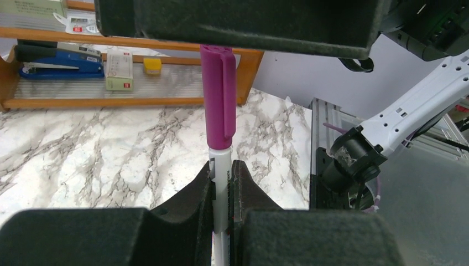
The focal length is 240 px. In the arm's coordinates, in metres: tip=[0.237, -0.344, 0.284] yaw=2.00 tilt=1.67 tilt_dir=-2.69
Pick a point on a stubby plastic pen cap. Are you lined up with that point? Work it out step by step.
Stubby plastic pen cap: pixel (219, 100)
Where the gripper would land if lowered straight down: below the picture
Error right in the picture ≈ -0.015 m
Error up in the picture ≈ -0.019 m, after correcting for the viewing angle (in raw pixels, the point is above the landing spot)
Picture right, in the arm's axes = (cos(yaw), sin(yaw)) = (cos(2.00), sin(2.00)) = (-0.416, 0.909)
Picture up, in the arm's axes = (-sin(yaw), cos(yaw)) = (-0.909, -0.416)
Move = error right × picture right + error up × picture up = -0.015 × (-0.416, 0.909) + (-0.019) × (-0.909, -0.416) = (0.024, -0.006) m
New position = tip + move = (0.237, -0.344) + (0.024, -0.006) = (0.261, -0.350) m
Distance to move = √(0.024² + (-0.006)²) = 0.025 m
Lined up (within 0.02 m)? 0.025 ≥ 0.02, so no
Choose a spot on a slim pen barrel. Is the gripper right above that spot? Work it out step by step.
Slim pen barrel: pixel (221, 179)
Where the gripper would land if lowered straight down: below the picture
Error right in the picture ≈ -0.007 m
Error up in the picture ≈ -0.032 m, after correcting for the viewing angle (in raw pixels, the point is above the landing spot)
Picture right, in the arm's axes = (cos(yaw), sin(yaw)) = (cos(2.00), sin(2.00)) = (-0.416, 0.909)
Picture up, in the arm's axes = (-sin(yaw), cos(yaw)) = (-0.909, -0.416)
Move = error right × picture right + error up × picture up = -0.007 × (-0.416, 0.909) + (-0.032) × (-0.909, -0.416) = (0.032, 0.007) m
New position = tip + move = (0.237, -0.344) + (0.032, 0.007) = (0.269, -0.337) m
Distance to move = √(0.032² + 0.007²) = 0.033 m
Lined up (within 0.02 m)? 0.033 ≥ 0.02, so no
